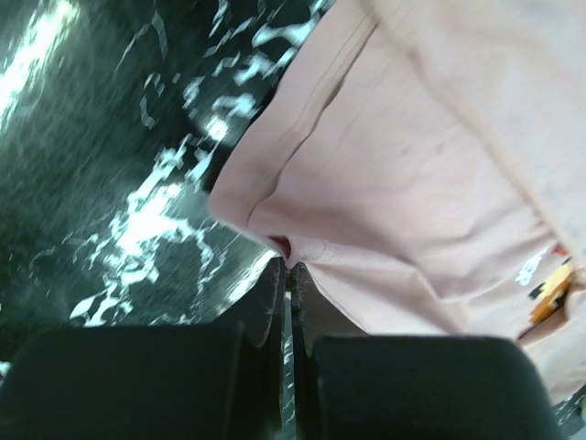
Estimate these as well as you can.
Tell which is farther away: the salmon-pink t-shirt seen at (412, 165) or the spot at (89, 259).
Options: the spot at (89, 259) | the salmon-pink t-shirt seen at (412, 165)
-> the salmon-pink t-shirt seen at (412, 165)
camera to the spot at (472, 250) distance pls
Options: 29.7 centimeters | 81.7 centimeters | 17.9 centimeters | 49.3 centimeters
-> 29.7 centimeters
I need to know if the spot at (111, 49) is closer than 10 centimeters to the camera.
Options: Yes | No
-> No
